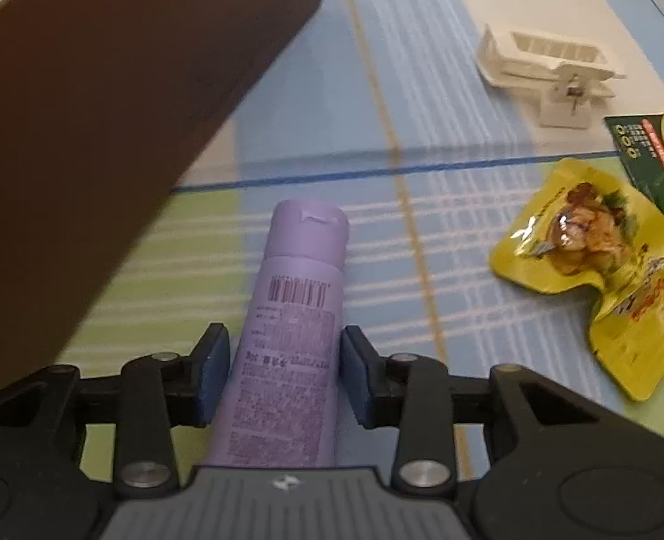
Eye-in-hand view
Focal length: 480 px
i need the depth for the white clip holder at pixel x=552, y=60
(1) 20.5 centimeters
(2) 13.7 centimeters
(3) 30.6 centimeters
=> 1
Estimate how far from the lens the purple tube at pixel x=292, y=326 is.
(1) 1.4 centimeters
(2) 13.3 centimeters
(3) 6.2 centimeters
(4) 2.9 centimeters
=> 2
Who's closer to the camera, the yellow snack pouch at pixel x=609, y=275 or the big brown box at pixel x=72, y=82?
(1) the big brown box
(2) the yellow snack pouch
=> 1
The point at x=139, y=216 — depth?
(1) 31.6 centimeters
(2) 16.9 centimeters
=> 2
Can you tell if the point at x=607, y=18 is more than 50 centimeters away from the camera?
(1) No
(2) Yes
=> 1
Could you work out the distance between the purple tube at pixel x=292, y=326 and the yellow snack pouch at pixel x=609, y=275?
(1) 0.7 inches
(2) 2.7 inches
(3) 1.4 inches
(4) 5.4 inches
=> 4
